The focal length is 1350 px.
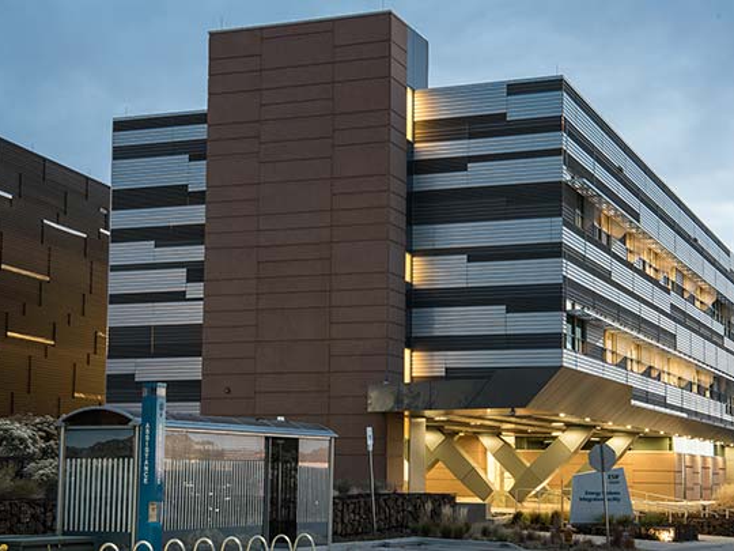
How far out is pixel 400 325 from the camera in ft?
181

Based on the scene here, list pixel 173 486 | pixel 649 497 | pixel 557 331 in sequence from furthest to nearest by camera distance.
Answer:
1. pixel 649 497
2. pixel 557 331
3. pixel 173 486

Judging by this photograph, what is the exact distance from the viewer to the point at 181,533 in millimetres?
28145

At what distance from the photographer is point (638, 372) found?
69743mm

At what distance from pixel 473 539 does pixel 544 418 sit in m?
18.8

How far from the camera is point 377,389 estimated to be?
2103 inches

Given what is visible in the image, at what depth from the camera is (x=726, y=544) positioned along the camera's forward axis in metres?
45.4

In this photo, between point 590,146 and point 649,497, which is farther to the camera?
point 649,497

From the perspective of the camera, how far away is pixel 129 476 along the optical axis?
25.8 m

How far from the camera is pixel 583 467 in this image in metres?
71.9

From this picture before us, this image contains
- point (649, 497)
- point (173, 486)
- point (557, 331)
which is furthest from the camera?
point (649, 497)

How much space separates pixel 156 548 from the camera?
74.2ft

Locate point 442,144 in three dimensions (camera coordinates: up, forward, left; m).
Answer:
(5.48, 56.73, -3.17)

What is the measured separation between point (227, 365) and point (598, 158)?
1928cm

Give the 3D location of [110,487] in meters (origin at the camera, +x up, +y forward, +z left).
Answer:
(-4.08, 26.01, 4.93)

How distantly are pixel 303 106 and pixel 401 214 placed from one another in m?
6.15

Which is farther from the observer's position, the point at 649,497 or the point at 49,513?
the point at 649,497

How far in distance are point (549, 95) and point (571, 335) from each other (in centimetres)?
1004

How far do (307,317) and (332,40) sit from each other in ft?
38.1

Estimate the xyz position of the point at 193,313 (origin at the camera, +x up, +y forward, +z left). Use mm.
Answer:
(-1667, 59258, 7594)

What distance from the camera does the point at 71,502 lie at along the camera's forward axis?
26404 millimetres

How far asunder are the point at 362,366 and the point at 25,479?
2346 centimetres

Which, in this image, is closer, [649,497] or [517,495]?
[517,495]
